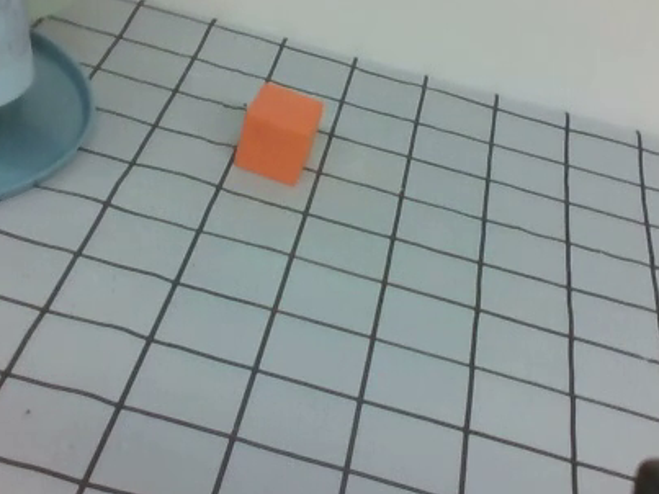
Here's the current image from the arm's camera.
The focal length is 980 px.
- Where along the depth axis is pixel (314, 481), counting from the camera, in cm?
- 33.9 centimeters.
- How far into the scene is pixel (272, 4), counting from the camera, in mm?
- 534 millimeters.
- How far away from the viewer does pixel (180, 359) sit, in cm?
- 36.5 centimeters.
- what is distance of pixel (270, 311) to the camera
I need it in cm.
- 39.2 centimeters.
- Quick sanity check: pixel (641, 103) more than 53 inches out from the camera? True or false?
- False.
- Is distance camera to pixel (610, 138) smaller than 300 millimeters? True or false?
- False.
